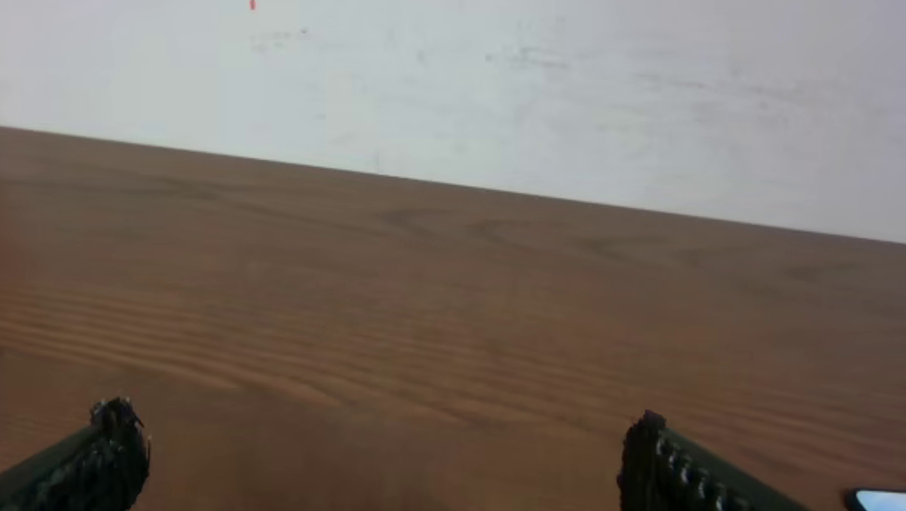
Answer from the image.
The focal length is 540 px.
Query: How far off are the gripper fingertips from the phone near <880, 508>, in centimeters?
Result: Roughly 34.7 cm.
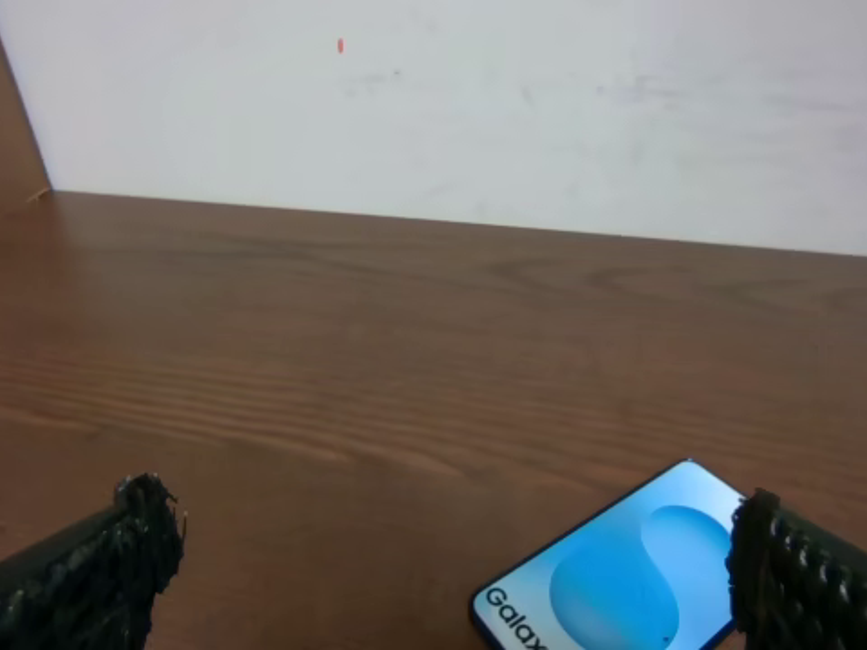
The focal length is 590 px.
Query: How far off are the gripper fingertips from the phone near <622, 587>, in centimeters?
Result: Roughly 20.5 cm.
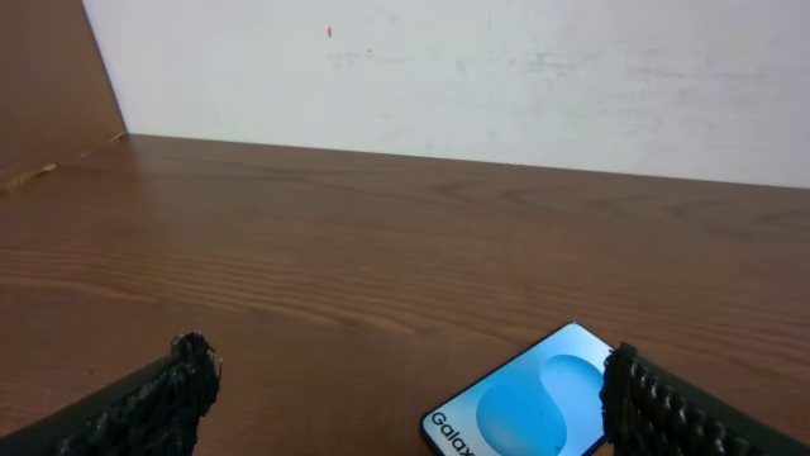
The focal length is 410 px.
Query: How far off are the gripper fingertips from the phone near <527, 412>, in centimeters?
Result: Roughly 20.4 cm.
